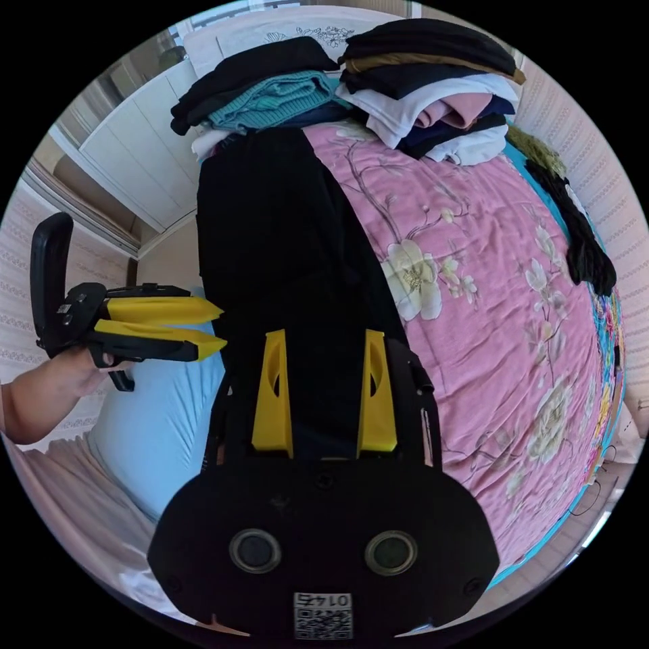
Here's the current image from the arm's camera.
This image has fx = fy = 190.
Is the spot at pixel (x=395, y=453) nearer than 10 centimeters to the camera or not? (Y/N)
Y.
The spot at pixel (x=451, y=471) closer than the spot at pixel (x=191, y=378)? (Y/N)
Y.
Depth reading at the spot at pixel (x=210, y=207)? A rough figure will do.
20 centimeters.
